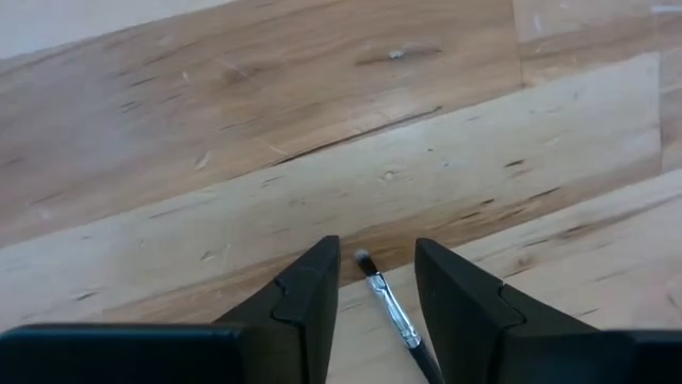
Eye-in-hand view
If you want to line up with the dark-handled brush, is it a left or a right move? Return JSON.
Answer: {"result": "right"}
